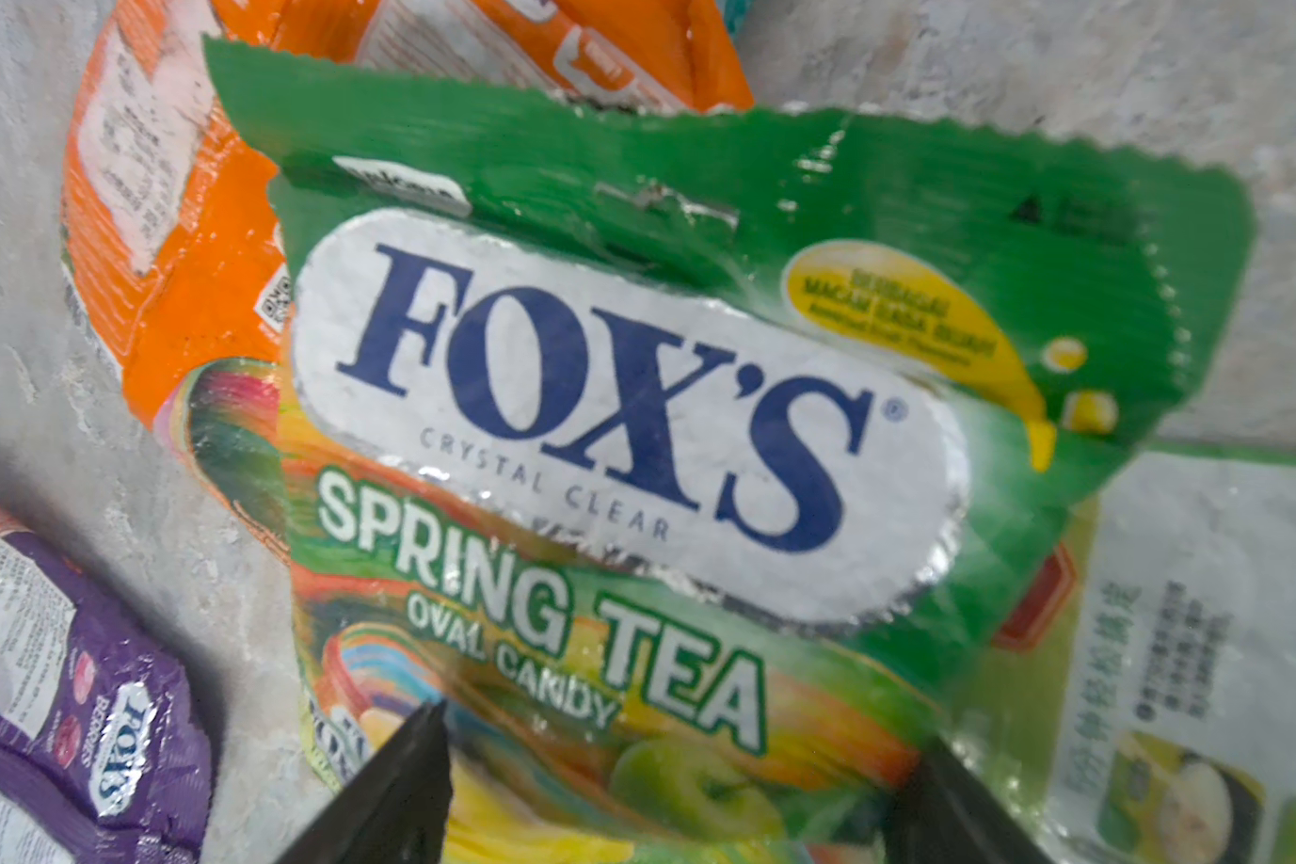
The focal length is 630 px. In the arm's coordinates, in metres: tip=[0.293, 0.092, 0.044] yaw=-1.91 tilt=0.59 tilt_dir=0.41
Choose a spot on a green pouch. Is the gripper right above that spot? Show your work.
Green pouch: at (642, 405)
Going straight down, the gripper lands at: (677, 743)
Offset right in the picture: about 0.001 m
Offset up in the picture: about 0.049 m
Picture right, in the arm's axes = (cos(yaw), sin(yaw)) = (cos(-1.91), sin(-1.91)) = (-0.333, -0.943)
Picture up, in the arm's axes = (-sin(yaw), cos(yaw)) = (0.943, -0.333)
Move = offset right * picture right + offset up * picture up = 0.001 * (-0.333, -0.943) + 0.049 * (0.943, -0.333) = (0.046, -0.017) m
Target = tip + move = (0.293, 0.092) + (0.046, -0.017) = (0.339, 0.075) m
Distance to move = sqrt(0.046^2 + (-0.017)^2) = 0.049 m
Lined up (within 0.02 m)? 0.049 >= 0.02, so no
